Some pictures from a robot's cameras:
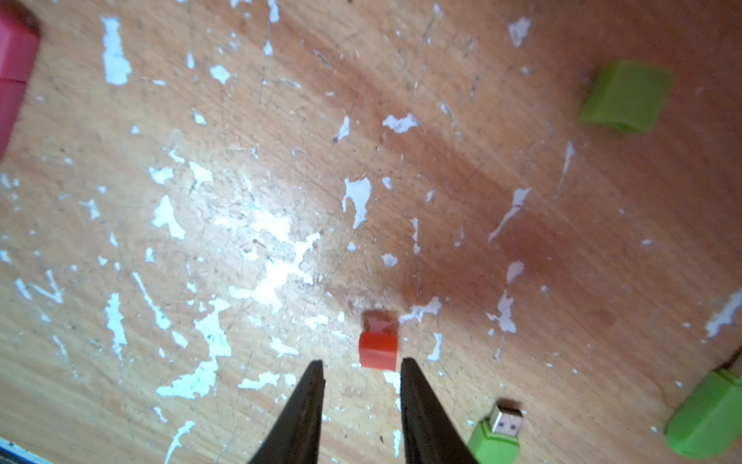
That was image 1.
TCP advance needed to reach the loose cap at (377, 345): 0.6 inches.
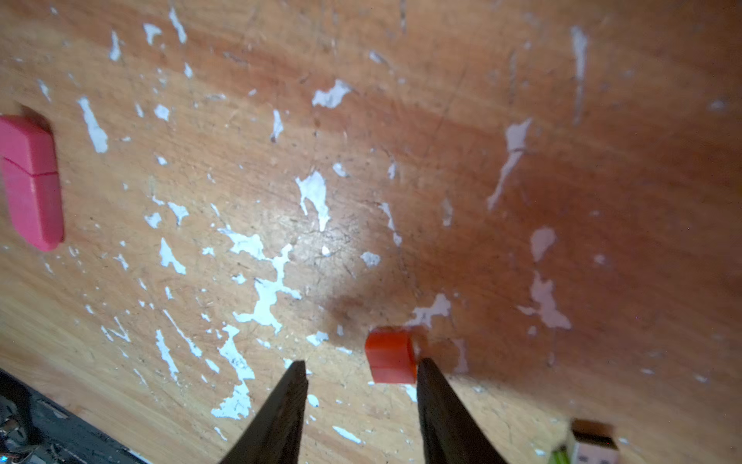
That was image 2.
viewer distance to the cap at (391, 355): 3.8 inches.
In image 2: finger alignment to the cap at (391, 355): Right by 0.4 inches / up by 0.2 inches.
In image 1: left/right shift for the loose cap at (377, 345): Right by 0.2 inches.
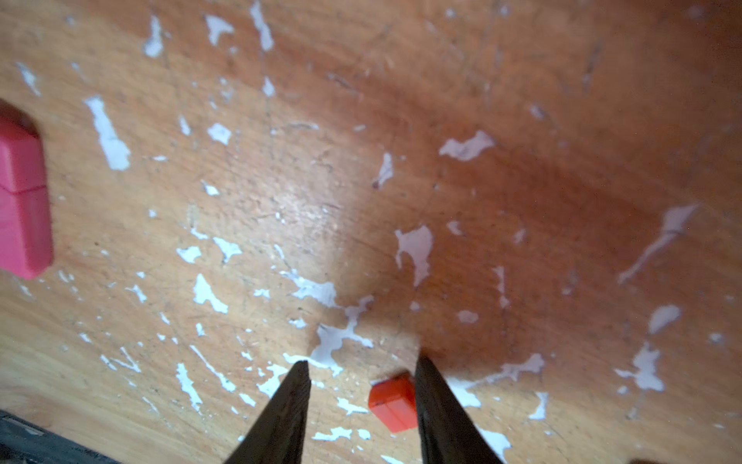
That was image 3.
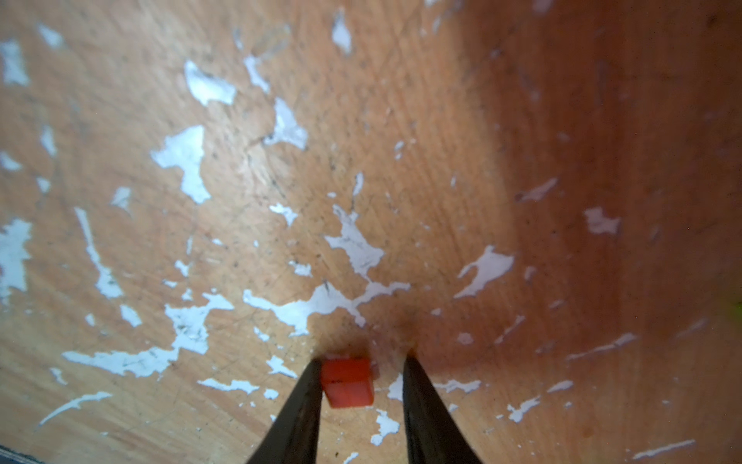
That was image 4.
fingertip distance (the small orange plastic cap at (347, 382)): 0.3 inches.
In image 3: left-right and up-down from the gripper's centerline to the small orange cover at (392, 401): Right by 0.4 inches / down by 0.4 inches.
